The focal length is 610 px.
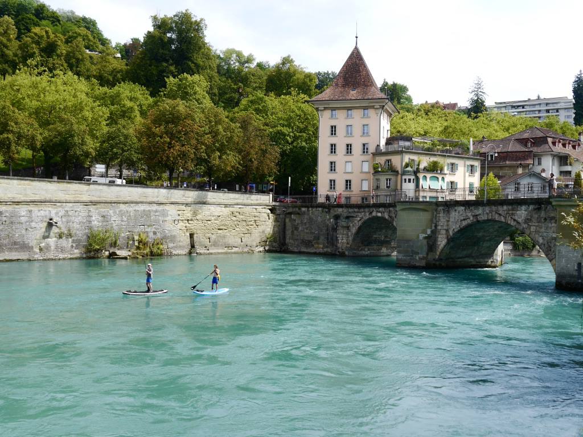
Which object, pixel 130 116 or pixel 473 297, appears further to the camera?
pixel 130 116

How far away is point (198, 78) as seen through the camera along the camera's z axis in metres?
67.7

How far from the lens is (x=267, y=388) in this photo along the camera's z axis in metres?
15.0

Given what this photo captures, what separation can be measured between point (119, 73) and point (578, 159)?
56.3 metres

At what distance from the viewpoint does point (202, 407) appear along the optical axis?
45.0 ft

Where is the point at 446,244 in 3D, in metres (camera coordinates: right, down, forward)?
(9.72, 1.63, 38.06)

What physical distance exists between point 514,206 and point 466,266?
29.5ft

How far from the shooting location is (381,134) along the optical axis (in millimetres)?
52000

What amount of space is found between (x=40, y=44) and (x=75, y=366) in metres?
63.3

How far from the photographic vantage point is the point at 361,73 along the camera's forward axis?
53.5 metres

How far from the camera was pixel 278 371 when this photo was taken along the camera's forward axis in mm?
16266

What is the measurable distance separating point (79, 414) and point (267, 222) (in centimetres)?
3790

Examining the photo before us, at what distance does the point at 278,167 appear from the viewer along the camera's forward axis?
2359 inches

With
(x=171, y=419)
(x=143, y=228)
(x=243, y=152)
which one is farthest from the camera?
(x=243, y=152)

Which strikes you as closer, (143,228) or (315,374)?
(315,374)

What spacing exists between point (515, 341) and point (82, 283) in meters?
19.9

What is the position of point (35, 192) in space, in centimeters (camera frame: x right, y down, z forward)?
(-1628, -168, 3850)

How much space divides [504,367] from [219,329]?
937cm

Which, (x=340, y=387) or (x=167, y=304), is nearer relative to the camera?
(x=340, y=387)

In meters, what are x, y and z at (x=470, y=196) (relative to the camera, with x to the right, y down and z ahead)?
(16.04, -1.96, 54.19)

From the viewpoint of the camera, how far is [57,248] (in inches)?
1544

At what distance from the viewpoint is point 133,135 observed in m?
52.0

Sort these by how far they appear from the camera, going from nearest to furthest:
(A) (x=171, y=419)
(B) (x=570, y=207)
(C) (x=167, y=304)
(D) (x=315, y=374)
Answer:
(A) (x=171, y=419)
(D) (x=315, y=374)
(C) (x=167, y=304)
(B) (x=570, y=207)
